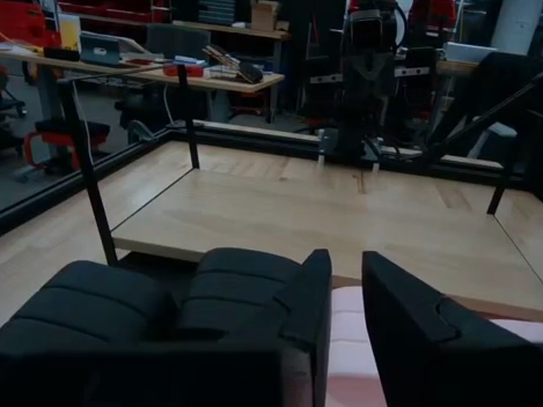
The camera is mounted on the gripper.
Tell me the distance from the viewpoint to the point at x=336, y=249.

0.36 meters.

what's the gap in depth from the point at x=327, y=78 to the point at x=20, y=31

1.65 meters.

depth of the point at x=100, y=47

2.11 meters.

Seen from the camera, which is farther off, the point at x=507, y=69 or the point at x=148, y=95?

The point at x=148, y=95.

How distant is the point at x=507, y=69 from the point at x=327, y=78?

1.70 meters.

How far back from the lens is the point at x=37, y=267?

0.40 meters.

